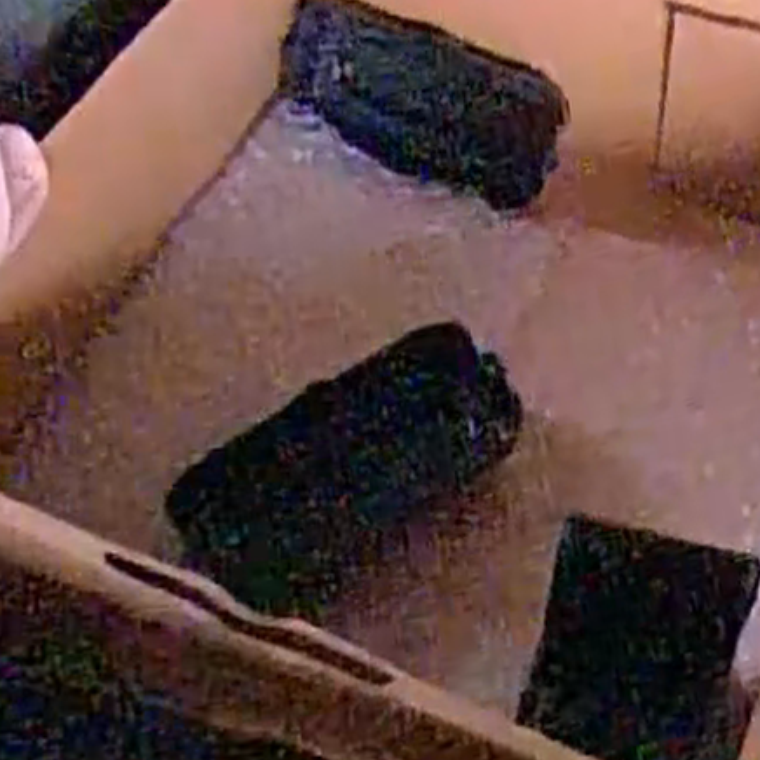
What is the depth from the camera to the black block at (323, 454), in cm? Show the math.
Edge pixels: (198, 572), (472, 336)
Actual span across the view ≈ 11.4 cm
Apparent span = √((472 - 198)² + (572 - 336)²) = 362 px
Focal length ≈ 1370 px
Distance from the camera = focal length × actual span / apparent span = 1370 × 11.4 / 362 = 43.1 cm
